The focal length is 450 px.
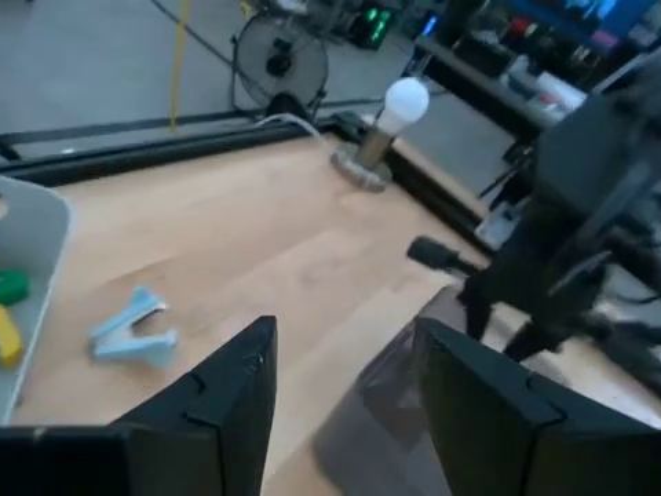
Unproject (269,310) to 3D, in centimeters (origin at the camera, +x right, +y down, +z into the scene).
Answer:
(-5.6, 5.6, 39.6)

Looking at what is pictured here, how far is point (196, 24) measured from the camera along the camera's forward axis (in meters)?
3.244

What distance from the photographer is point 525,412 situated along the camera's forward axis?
2.51 inches

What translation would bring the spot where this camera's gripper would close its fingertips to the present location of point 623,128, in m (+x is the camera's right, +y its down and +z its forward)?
(0.156, -0.085, 0.142)

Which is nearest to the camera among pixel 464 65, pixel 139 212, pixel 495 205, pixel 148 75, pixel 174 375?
pixel 174 375

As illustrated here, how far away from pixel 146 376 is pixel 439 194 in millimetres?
558

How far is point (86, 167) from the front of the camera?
1.295ft

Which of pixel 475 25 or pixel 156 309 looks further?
pixel 475 25

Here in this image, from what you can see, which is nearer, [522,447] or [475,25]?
[522,447]

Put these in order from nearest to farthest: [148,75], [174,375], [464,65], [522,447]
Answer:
1. [522,447]
2. [174,375]
3. [464,65]
4. [148,75]

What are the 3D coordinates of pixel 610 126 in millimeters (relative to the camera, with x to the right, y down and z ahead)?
(153, -67, 254)

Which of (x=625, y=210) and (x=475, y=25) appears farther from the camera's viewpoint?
(x=475, y=25)

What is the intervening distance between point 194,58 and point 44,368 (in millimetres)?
2962

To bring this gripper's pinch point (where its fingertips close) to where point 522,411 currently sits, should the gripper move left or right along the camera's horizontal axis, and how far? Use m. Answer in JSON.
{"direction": "right", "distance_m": 0.024}

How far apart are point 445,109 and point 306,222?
3700 mm

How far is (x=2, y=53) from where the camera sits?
6.273 ft

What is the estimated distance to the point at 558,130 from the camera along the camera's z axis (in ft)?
0.859

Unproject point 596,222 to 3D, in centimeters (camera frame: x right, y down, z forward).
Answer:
(14.6, -1.4, 25.3)

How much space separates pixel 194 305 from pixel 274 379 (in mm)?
282

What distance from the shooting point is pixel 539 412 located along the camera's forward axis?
6.4cm

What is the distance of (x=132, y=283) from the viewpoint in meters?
0.346

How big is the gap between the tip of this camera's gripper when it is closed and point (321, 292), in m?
0.338

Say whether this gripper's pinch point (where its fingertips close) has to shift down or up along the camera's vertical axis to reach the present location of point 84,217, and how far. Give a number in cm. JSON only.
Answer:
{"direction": "up", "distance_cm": 4.7}

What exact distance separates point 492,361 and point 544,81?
45.87 inches

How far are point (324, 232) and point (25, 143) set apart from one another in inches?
62.50

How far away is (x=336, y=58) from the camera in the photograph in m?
4.111

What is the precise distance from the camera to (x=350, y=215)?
0.582m
